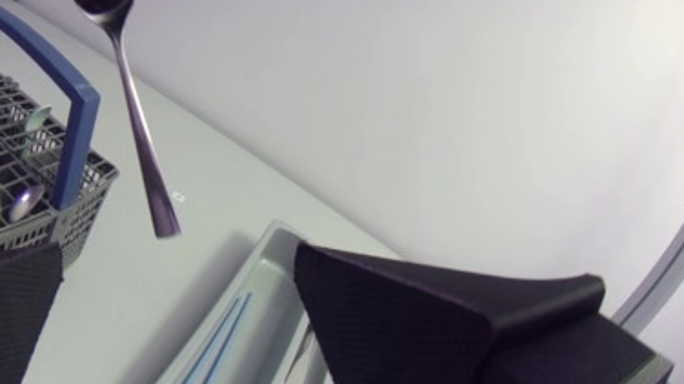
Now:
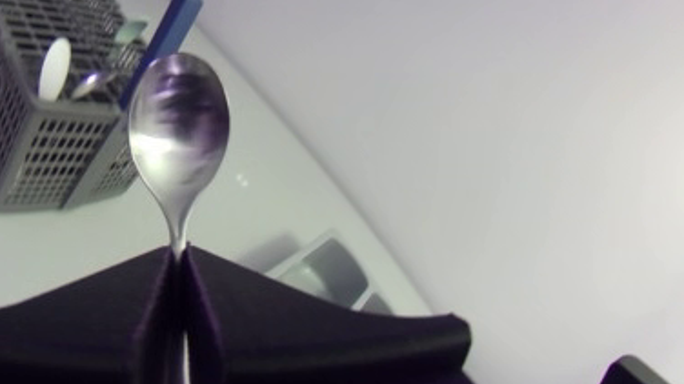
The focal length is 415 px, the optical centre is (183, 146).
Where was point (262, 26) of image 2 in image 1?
[156, 32]
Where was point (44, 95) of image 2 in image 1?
out of view
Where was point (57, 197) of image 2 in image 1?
hidden
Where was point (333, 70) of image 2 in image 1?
[236, 57]
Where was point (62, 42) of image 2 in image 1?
out of view
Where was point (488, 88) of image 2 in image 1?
[390, 36]
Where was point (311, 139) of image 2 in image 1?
[233, 127]
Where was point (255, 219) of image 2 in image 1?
[203, 232]
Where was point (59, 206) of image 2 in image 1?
hidden
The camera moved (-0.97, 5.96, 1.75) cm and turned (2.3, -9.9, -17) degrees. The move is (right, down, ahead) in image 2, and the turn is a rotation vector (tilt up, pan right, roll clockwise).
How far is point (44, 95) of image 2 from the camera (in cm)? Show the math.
Same point in image 1: out of view, so can't triangulate
Estimated depth ~ 23.3 cm
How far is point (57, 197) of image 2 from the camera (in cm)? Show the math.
Same point in image 1: hidden, so can't triangulate
Estimated depth ~ 32.3 cm
